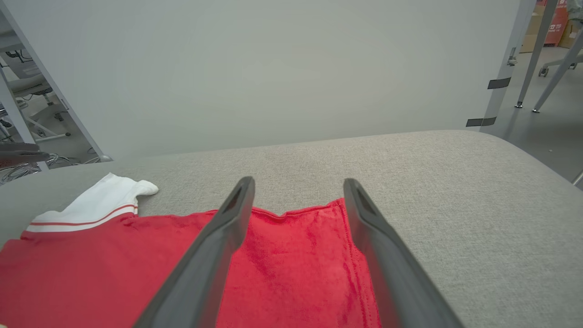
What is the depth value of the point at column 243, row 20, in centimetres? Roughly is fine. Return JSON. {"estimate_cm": 49}
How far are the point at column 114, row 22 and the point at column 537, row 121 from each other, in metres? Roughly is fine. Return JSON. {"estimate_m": 1.86}
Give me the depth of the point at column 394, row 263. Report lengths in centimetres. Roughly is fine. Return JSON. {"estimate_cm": 7}
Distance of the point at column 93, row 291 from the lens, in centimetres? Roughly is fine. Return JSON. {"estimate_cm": 20}
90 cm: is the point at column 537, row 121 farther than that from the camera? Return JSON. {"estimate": true}
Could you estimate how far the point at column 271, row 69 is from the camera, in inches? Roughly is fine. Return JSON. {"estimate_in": 21}
